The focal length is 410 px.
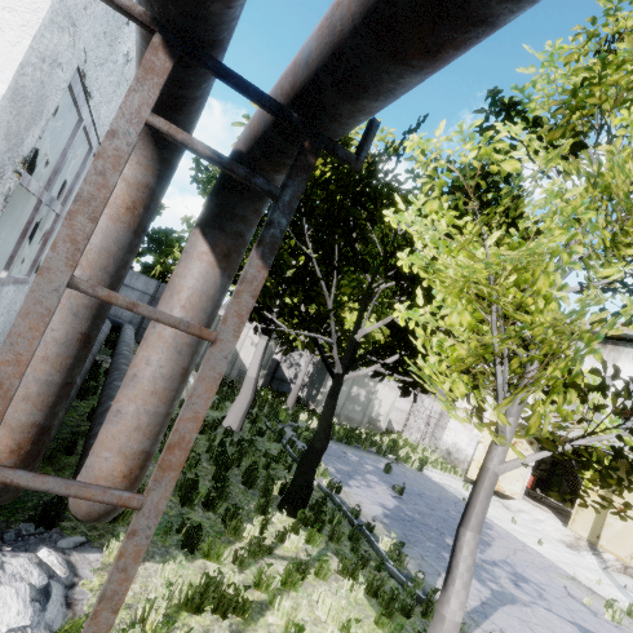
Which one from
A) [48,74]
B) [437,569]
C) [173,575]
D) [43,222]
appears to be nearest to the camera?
[48,74]

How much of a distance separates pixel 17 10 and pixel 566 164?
5494 millimetres

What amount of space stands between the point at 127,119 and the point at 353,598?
7249 mm

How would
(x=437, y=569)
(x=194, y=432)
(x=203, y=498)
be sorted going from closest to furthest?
1. (x=194, y=432)
2. (x=203, y=498)
3. (x=437, y=569)

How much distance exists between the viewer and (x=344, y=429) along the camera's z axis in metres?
22.3

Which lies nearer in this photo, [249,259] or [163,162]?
[249,259]

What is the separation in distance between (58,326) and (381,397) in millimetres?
24031

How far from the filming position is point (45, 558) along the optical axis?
4.56 meters

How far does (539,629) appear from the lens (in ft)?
27.3

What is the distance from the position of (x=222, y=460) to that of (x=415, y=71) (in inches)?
381

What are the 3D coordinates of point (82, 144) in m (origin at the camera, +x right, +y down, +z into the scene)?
(-8.23, -6.06, 14.84)

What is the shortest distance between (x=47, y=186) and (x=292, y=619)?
21.1 ft

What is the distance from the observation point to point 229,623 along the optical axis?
16.6 ft

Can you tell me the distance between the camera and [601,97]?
15.5 feet

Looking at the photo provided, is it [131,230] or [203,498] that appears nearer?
[131,230]

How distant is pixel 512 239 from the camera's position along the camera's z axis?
4.31 m

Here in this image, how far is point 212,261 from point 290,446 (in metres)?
11.5

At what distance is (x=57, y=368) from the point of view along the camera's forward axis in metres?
3.78

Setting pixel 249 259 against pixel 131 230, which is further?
pixel 131 230

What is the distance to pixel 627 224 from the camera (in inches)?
168

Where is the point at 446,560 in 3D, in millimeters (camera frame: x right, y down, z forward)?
(3210, 6006, 10057)

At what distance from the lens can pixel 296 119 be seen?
2.71 metres

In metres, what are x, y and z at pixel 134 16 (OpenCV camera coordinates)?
(-0.99, -1.65, 2.31)
